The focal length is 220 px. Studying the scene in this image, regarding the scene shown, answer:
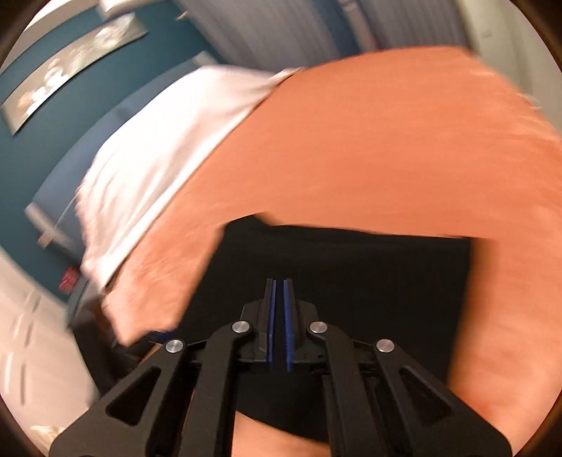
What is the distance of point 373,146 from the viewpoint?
0.402 metres

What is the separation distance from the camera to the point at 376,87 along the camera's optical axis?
593 millimetres

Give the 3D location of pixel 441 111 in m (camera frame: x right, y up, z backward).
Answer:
(0.403, 0.292, -0.363)

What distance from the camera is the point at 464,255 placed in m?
0.190

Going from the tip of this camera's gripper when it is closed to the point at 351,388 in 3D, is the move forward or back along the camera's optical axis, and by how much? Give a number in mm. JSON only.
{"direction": "back", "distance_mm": 76}

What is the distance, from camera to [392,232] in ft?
0.898

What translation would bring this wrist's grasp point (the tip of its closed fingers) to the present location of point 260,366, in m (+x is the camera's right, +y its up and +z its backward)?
(-0.009, -0.019, 0.054)

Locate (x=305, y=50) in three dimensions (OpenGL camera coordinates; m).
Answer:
(0.239, 1.632, -1.466)

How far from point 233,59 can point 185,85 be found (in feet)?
4.744

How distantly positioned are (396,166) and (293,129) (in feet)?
1.321

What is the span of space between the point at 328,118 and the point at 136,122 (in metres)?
0.914

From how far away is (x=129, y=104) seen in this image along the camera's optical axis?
1.172 m

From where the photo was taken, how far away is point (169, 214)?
70.3cm

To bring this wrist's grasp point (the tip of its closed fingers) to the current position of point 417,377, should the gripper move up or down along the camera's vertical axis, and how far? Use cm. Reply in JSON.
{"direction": "down", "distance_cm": 2.0}

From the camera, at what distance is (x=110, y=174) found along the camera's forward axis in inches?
29.05

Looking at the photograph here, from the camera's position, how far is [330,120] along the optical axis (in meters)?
0.569

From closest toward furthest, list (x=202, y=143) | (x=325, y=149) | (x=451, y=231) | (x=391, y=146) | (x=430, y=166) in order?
(x=451, y=231) → (x=430, y=166) → (x=391, y=146) → (x=325, y=149) → (x=202, y=143)

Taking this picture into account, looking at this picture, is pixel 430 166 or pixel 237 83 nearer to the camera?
pixel 430 166

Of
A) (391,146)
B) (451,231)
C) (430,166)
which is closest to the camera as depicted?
(451,231)

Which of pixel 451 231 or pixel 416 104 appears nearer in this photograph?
pixel 451 231

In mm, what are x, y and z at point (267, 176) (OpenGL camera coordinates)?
(-28, 130, -524)

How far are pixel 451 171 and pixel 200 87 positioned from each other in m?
1.102

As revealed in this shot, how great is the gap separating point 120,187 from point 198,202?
44.1 centimetres

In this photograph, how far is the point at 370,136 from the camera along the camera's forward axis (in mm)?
429

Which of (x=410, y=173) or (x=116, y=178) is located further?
(x=116, y=178)

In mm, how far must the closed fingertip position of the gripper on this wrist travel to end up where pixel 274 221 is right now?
281

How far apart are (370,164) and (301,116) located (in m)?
0.426
